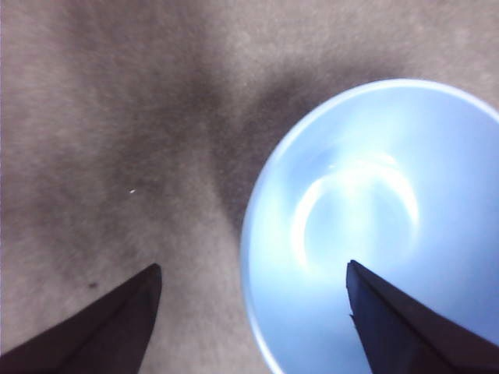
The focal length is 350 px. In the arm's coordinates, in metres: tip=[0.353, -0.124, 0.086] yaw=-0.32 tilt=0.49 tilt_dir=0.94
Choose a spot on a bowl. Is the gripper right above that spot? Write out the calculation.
Bowl: pixel (374, 226)
Going straight down, the gripper lands at: (254, 269)
Error right in the picture ≈ 0.071 m
Error up in the picture ≈ 0.016 m
Picture right, in the arm's axes = (cos(yaw), sin(yaw)) = (cos(-0.32), sin(-0.32)) = (0.949, -0.315)
Picture up, in the arm's axes = (-sin(yaw), cos(yaw)) = (0.315, 0.949)
Move = error right × picture right + error up × picture up = 0.071 × (0.949, -0.315) + 0.016 × (0.315, 0.949) = (0.072, -0.007) m
Target = tip + move = (0.353, -0.124) + (0.072, -0.007) = (0.425, -0.131) m
Length of the move = √(0.072² + (-0.007)²) = 0.072 m
Lined up (within 0.02 m)? 0.072 ≥ 0.02, so no
